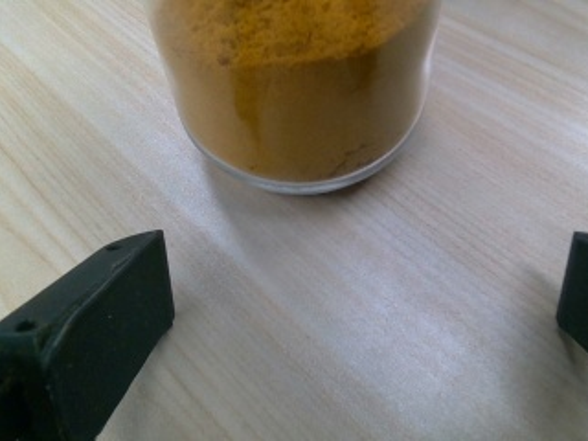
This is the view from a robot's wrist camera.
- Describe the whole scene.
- A clear container partly filled with yellowish-brown powder stands on a pale, wood-grained surface, with its top cut off by the photo's edge. Two dark gripper fingers reach in from the lower left and the right edge.
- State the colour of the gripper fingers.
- The gripper fingers are black.
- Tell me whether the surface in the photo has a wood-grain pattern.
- Yes, it does.
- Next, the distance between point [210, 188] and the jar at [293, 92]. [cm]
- Roughly 6.3cm.
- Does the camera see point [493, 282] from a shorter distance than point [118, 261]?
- No.
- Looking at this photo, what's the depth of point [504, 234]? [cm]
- Roughly 13.5cm.
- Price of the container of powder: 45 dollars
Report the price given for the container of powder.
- The price given is 45 dollars.
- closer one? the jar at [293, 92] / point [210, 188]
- The jar at [293, 92].
